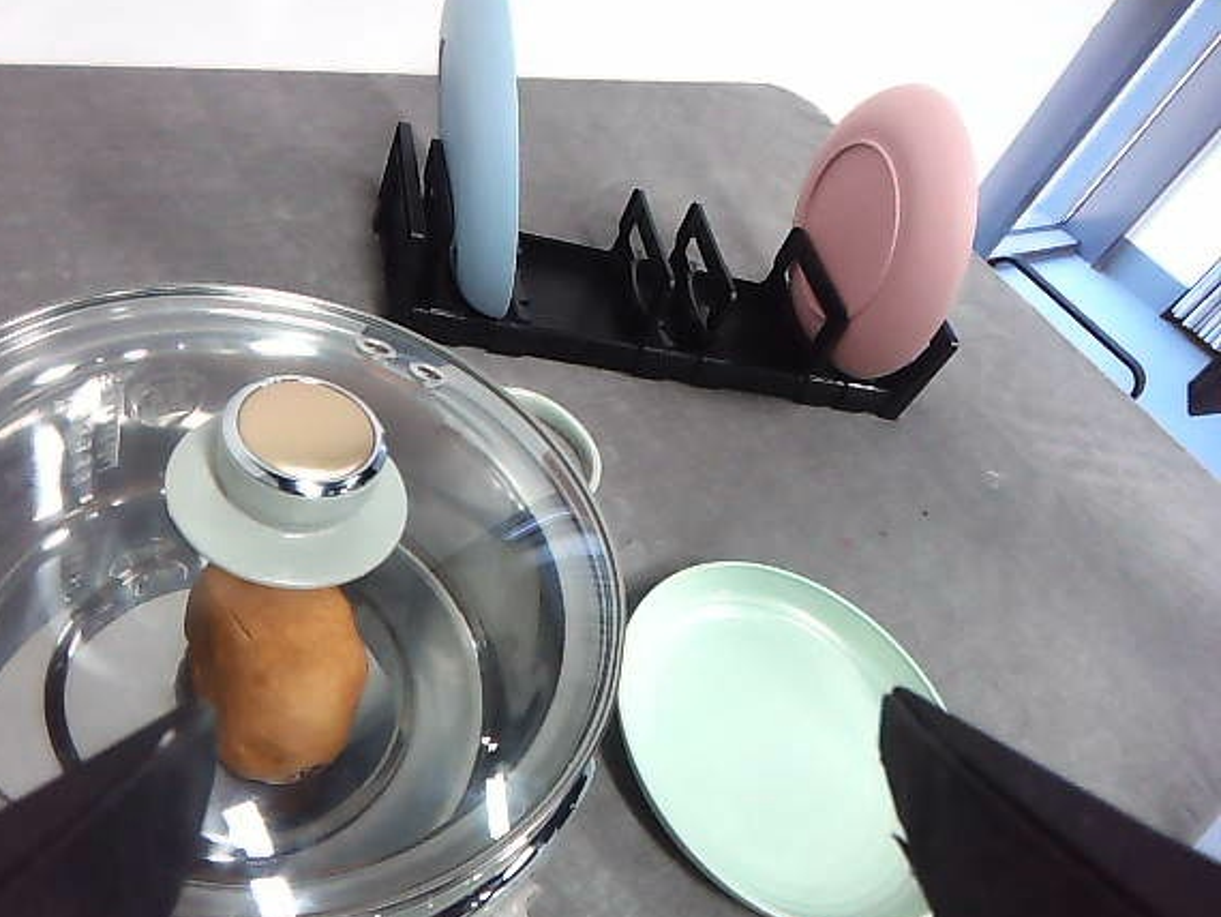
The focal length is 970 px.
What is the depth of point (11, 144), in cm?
61.6
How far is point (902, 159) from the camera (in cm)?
63.3
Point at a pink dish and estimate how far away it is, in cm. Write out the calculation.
Pixel: (890, 191)
Edges: (861, 103), (925, 343)
Apparent span = sqrt((925 - 861)**2 + (343 - 103)**2) = 248 px
Real span ~ 17.3 cm
Depth = focal length * real span / apparent span = 970 * 17.3 / 248 = 67.7 cm
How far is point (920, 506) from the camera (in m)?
0.705
